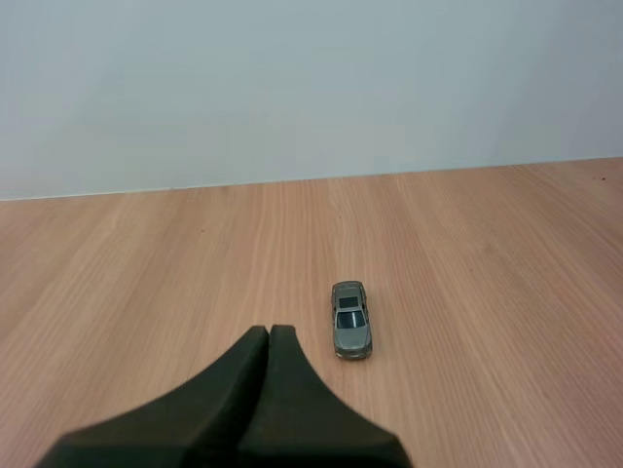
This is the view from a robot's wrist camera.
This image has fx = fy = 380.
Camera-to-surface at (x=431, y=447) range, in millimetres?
211 millimeters

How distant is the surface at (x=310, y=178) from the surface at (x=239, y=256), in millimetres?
171 millimeters

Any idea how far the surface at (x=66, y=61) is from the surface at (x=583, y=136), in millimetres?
611 millimeters

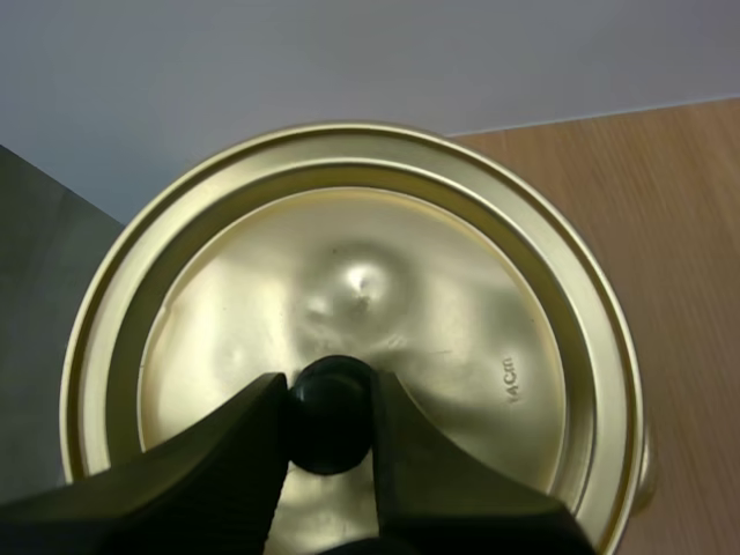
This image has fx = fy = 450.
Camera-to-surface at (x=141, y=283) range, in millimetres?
148 millimeters

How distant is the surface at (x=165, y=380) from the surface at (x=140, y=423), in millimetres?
16 millimeters

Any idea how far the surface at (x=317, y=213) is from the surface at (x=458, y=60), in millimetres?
196 millimeters

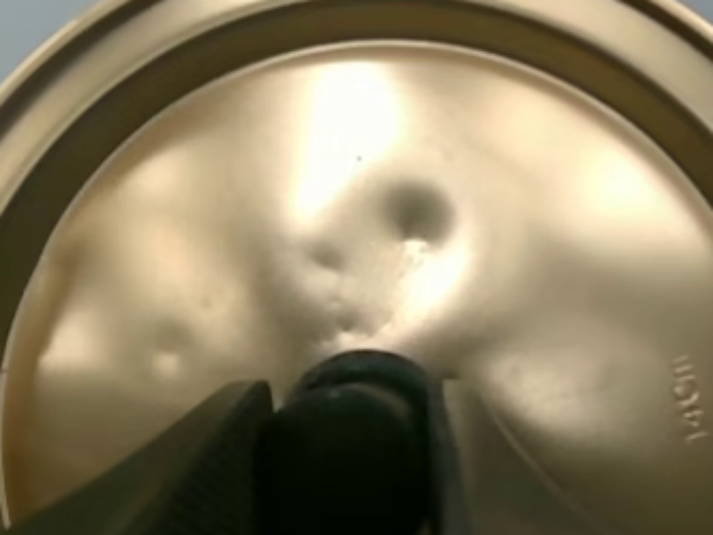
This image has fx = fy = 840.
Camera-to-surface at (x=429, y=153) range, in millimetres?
146 millimeters

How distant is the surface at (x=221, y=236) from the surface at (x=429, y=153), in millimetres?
40 millimeters

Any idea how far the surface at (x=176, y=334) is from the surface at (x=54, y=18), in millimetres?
518 millimeters

